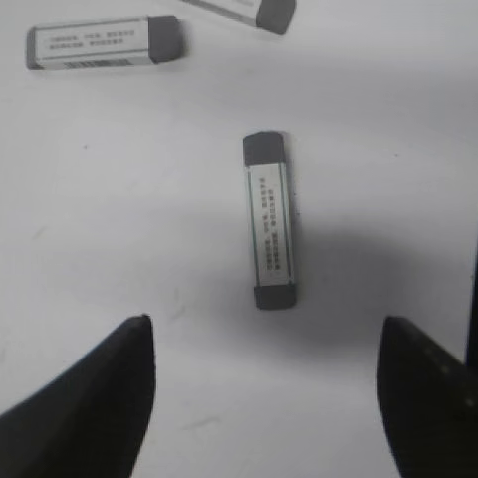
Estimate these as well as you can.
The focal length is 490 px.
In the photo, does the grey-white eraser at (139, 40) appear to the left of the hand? Yes
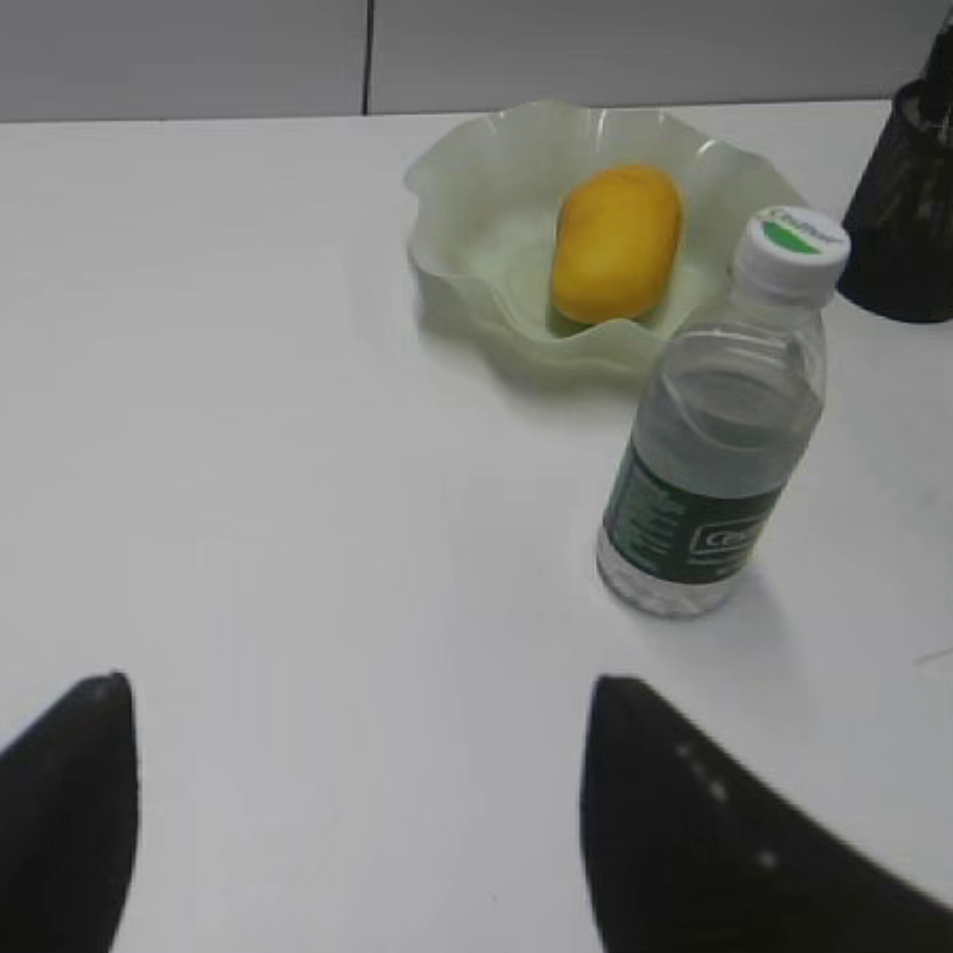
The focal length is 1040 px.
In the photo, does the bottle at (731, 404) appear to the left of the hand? No
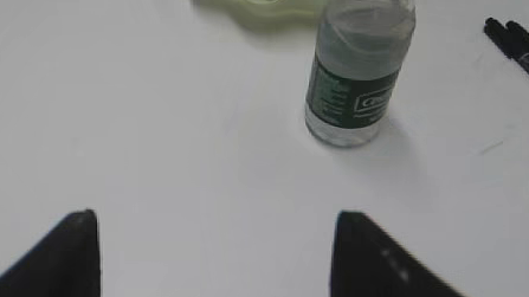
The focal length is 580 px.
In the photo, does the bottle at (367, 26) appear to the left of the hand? No
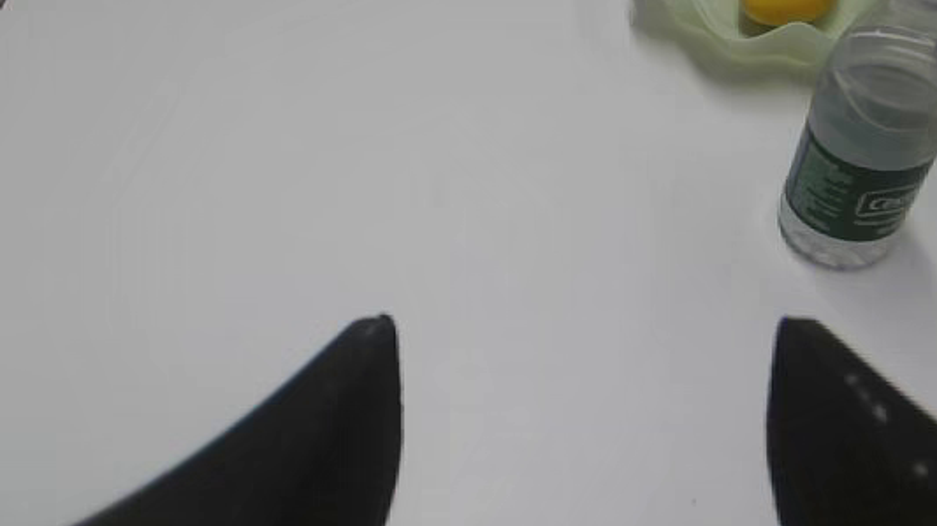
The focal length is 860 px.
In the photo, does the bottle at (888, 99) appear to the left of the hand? No
